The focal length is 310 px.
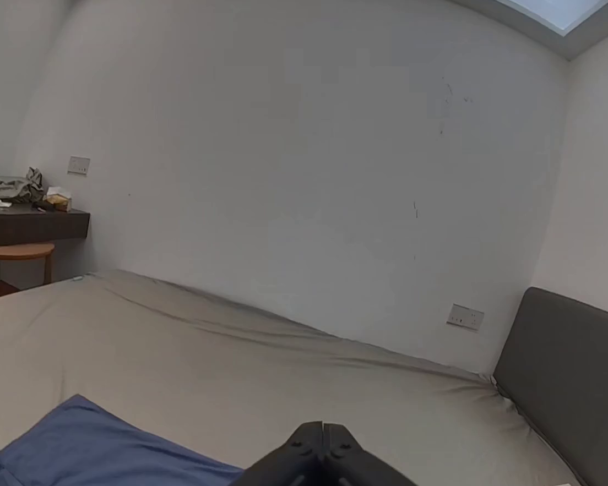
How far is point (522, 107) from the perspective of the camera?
4.110 feet

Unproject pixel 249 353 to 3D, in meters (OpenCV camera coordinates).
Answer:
(-0.181, 0.357, 0.968)

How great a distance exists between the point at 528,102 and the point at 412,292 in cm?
117.9

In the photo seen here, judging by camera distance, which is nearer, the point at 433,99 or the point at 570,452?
the point at 570,452

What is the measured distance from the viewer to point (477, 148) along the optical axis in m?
1.287

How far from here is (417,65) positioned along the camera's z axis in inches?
51.23

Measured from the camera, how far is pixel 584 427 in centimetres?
58.3

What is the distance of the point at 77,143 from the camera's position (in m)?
1.490

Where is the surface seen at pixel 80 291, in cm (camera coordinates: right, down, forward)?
(-88.8, 15.6, 103.2)

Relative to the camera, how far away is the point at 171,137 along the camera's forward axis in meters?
1.422

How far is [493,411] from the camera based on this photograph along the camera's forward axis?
91.9cm

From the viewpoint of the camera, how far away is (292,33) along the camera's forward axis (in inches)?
53.05

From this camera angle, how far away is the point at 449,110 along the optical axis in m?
1.294

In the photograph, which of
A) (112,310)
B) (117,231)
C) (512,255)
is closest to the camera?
(112,310)

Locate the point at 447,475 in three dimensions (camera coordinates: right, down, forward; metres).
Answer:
(0.337, 0.531, 0.538)

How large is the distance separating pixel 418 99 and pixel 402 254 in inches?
28.72

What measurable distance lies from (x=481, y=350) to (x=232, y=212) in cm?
136.0

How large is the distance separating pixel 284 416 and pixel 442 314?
0.954 meters

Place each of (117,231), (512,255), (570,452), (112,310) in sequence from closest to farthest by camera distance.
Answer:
(570,452), (112,310), (512,255), (117,231)

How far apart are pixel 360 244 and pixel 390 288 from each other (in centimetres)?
23.9

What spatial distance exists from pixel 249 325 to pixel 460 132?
1.268 m

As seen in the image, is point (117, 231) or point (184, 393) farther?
point (117, 231)

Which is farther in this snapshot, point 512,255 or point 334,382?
point 512,255
